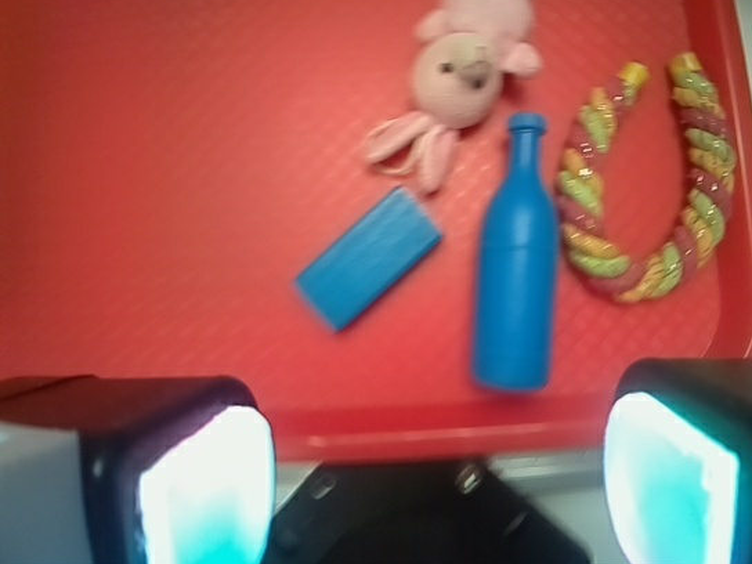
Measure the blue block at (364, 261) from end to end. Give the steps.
True span ≈ 6.1 cm
Endpoints: (313, 308), (422, 211)
Apparent span = √((422 - 313)² + (308 - 211)²) = 146 px
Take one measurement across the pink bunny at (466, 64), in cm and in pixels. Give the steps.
True span ≈ 4.6 cm
Endpoints: (416, 32), (500, 87)
Apparent span = √((500 - 416)² + (87 - 32)²) = 100 px
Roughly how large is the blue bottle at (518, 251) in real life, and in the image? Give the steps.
True span ≈ 11.3 cm
Endpoints: (509, 390), (528, 113)
Apparent span = √((528 - 509)² + (390 - 113)²) = 278 px
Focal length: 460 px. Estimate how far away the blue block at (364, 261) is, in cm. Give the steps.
Distance from the camera = focal length × true span / apparent span = 460 × 6.1 / 146 = 19.2 cm
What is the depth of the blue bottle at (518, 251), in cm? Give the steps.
Distance from the camera = focal length × true span / apparent span = 460 × 11.3 / 278 = 18.7 cm
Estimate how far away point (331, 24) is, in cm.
21.7
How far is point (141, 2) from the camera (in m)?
0.218
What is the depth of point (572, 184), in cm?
19.4
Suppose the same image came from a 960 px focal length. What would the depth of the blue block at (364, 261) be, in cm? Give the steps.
Distance from the camera = focal length × true span / apparent span = 960 × 6.1 / 146 = 40.1 cm
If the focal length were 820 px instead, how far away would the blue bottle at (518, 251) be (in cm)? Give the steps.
Distance from the camera = focal length × true span / apparent span = 820 × 11.3 / 278 = 33.3 cm
